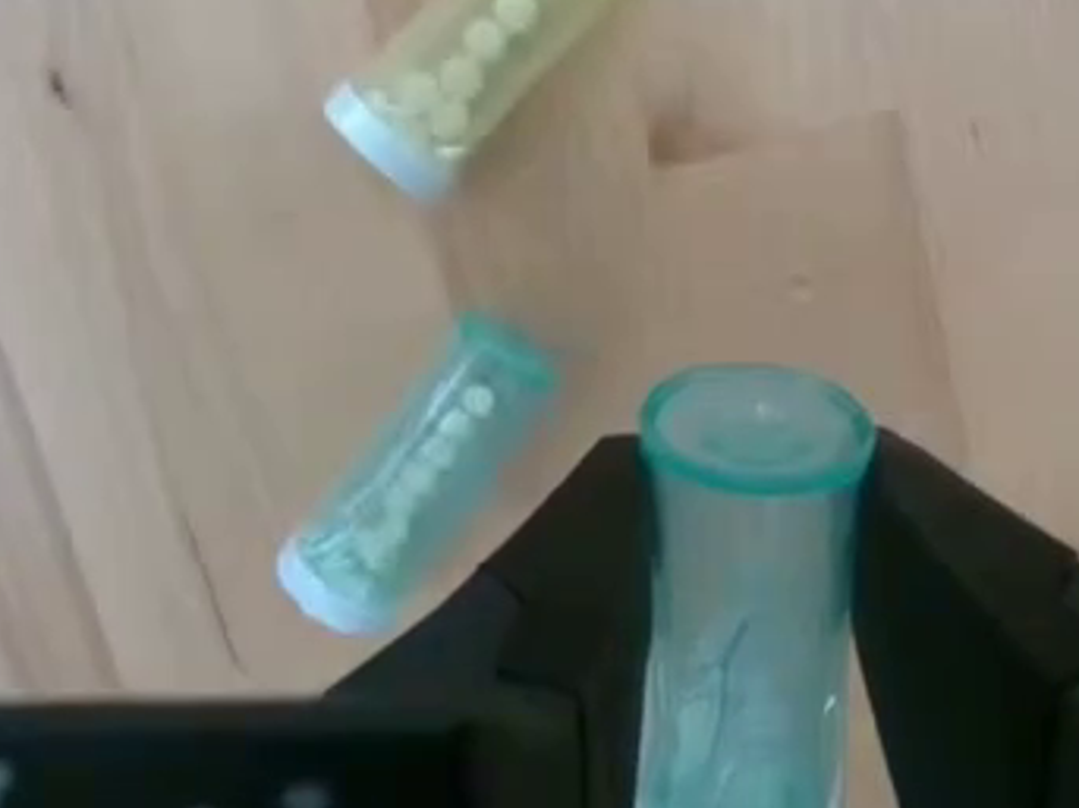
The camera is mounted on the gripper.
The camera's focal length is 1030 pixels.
Locate a teal vial and estimate the distance from the camera (cm).
=> column 750, row 583, 9.4 cm
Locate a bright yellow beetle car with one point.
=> I can't answer that: there isn't a bright yellow beetle car in the photo.
Tell me how far into the scene the green vial at column 413, row 479 sits, measured from the camera. (in cm)
=> 21.4 cm.
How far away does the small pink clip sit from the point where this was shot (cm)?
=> I can't tell, because I don't see any small pink clip.
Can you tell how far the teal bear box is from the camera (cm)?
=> This image doesn't seem to have a teal bear box in it.
How far off is the yellow vial from whoever took this picture (cm)?
=> 19.5 cm.
